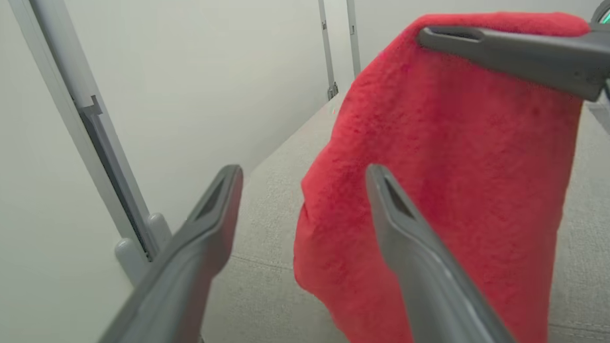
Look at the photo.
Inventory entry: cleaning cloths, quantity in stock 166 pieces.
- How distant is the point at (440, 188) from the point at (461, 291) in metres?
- approx 0.127m
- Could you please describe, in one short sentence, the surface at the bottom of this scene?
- It is a plain, greyish-beige surface next to pale, smooth panels.
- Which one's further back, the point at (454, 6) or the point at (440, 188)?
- It's the point at (454, 6).
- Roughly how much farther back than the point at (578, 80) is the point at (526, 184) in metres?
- It's 0.032m deeper.
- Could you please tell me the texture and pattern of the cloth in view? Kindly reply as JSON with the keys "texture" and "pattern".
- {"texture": "soft and fuzzy", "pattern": "plain"}
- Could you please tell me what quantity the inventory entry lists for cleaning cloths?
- 166 pieces
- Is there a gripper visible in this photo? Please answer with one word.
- Yes
